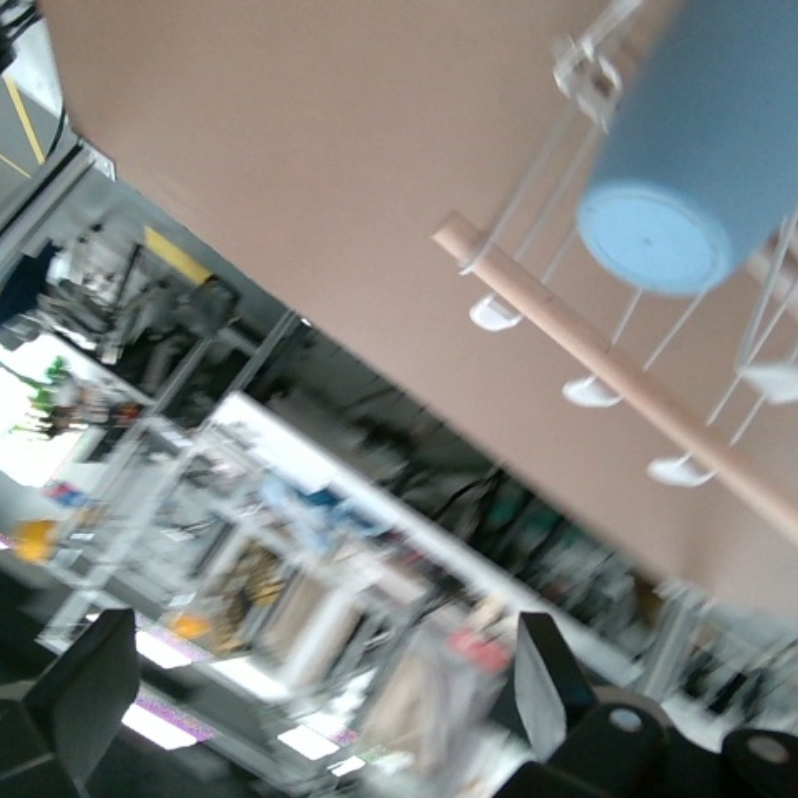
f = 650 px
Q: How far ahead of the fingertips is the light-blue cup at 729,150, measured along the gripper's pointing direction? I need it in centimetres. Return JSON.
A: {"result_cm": 3.4}
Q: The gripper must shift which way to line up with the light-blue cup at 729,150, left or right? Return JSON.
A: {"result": "right"}
